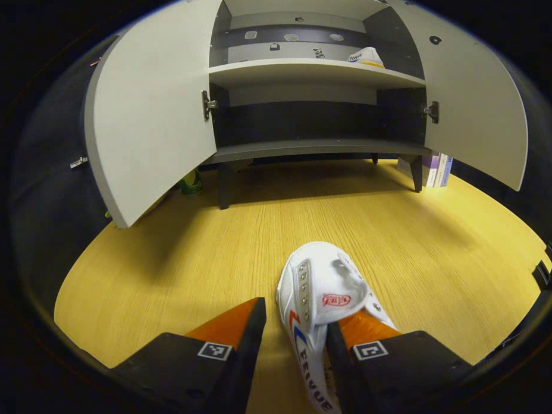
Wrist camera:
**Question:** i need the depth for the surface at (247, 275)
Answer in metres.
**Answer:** 0.233 metres.

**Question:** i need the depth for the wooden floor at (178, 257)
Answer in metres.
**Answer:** 0.272 metres.

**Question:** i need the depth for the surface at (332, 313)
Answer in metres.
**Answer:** 0.113 metres.

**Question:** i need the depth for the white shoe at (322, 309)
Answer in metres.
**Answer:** 0.119 metres.

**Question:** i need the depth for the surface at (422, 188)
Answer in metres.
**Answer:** 0.390 metres.

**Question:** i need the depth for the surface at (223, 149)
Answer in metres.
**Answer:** 0.361 metres.

